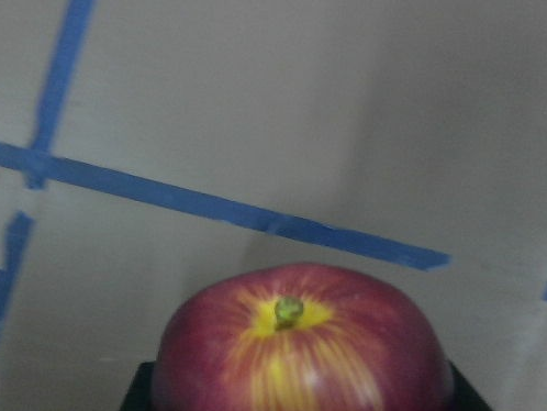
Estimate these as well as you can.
How far is the surface at (x=157, y=231) from where the picture was taken, in centimetres?
21.4

Can you tell me whether the surface at (x=131, y=388) or the surface at (x=120, y=397) is closer to the camera?
surface at (x=131, y=388)

How far do you reckon the surface at (x=344, y=19) is from the surface at (x=505, y=7), in centimetres?
7.3

